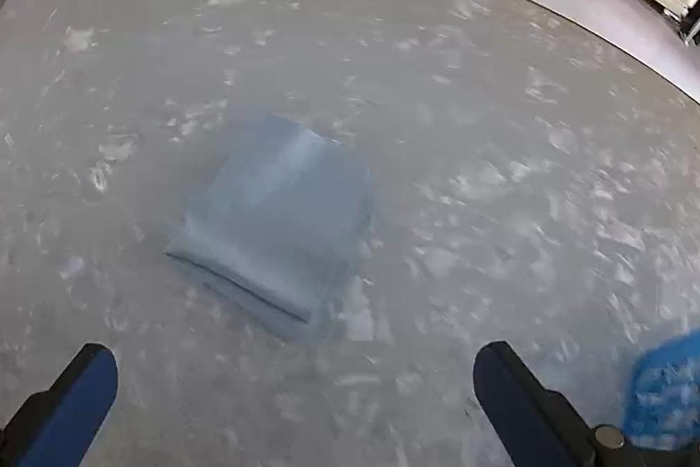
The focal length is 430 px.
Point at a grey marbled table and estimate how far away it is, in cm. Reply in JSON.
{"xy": [433, 111], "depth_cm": 19.8}
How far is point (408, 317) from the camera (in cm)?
16.1
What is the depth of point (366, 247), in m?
0.171
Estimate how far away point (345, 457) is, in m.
0.140
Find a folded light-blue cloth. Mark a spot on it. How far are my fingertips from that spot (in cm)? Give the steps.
Where the fingertips would meet: at (300, 341), depth ≈ 12.9 cm
Folded light-blue cloth: at (273, 215), depth ≈ 16.7 cm
Forward = object depth - fingertip depth = 16.7 - 12.9 = 3.8 cm
Right of the fingertips ≈ -1.0 cm
Down from the fingertips ≈ -4.0 cm
Total distance = √(forward² + right² + down²) = √(3.8² + (-1.0)² + (-4.0)²) = 5.6 cm
